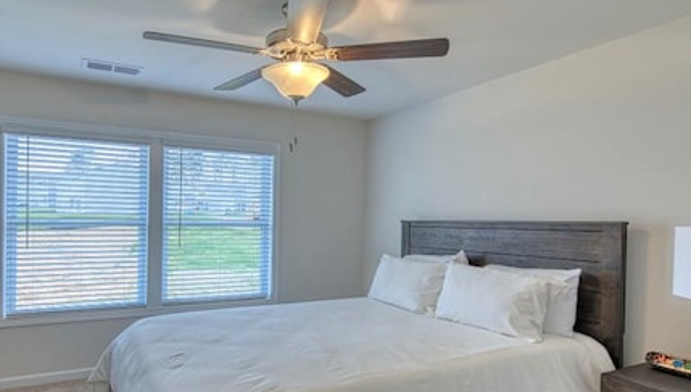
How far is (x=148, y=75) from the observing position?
339 cm

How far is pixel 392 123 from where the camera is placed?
15.3ft

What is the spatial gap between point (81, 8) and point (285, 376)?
6.89 ft

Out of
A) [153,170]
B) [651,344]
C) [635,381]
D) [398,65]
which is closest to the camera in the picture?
[635,381]

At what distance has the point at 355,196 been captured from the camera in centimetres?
496

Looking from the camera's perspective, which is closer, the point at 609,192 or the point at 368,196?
the point at 609,192

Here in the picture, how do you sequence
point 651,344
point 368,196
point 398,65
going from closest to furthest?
point 651,344
point 398,65
point 368,196

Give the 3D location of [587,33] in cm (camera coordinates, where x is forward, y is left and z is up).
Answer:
(280, -135, 91)

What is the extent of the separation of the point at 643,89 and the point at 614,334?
4.61ft

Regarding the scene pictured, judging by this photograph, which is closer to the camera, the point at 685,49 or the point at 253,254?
the point at 685,49

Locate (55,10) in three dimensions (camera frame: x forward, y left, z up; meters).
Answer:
(2.30, 1.52, 0.96)

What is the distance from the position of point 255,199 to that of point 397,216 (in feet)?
4.61

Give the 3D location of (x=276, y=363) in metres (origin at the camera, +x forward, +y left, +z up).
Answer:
(2.05, 0.33, -0.78)

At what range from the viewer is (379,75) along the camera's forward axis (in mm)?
3439

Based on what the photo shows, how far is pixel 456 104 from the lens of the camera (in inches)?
155

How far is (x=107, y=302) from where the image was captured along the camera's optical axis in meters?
3.62

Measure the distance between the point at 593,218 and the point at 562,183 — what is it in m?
0.31

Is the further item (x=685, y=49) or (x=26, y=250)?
(x=26, y=250)

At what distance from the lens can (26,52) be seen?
2876 millimetres

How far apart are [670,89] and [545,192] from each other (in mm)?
901

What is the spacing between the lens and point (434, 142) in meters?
4.16

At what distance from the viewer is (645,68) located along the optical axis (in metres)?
2.79

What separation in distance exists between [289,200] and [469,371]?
2.73m
